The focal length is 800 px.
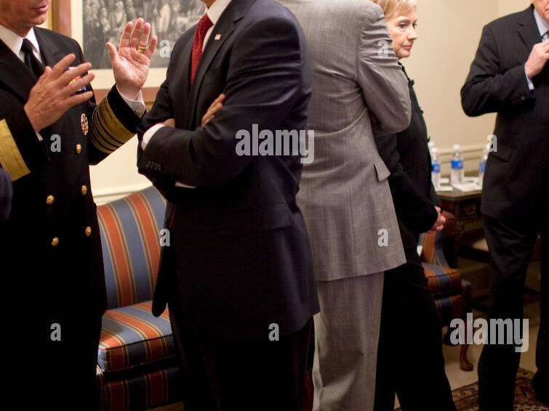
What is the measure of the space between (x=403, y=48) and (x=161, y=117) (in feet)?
4.16

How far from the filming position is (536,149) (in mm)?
3314

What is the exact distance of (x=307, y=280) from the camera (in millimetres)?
1975

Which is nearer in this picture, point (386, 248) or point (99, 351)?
point (386, 248)

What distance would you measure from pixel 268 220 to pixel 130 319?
68.5 inches

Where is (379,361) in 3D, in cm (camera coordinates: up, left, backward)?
(-58, -39, -297)

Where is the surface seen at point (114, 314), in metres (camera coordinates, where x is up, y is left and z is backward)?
(-0.48, 0.71, -3.54)

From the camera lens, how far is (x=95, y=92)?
4.01m

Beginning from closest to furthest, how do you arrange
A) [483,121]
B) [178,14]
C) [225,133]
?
[225,133] → [178,14] → [483,121]

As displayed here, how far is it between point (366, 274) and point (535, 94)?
4.52 feet

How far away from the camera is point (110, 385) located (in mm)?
3158

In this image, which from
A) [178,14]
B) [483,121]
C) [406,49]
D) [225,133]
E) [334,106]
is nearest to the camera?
[225,133]

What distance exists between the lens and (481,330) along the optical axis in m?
4.71

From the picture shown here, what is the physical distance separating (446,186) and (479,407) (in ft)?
6.06

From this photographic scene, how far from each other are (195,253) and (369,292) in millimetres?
766

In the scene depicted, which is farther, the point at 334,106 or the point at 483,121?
the point at 483,121

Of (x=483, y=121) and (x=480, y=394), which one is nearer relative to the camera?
(x=480, y=394)

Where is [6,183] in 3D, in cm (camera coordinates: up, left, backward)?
(5, 55, -164)

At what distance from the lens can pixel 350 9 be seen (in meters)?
2.26

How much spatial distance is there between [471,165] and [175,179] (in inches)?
165

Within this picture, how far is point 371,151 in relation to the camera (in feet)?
7.97

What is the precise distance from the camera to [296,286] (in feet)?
6.33

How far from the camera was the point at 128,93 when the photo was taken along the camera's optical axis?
7.56ft
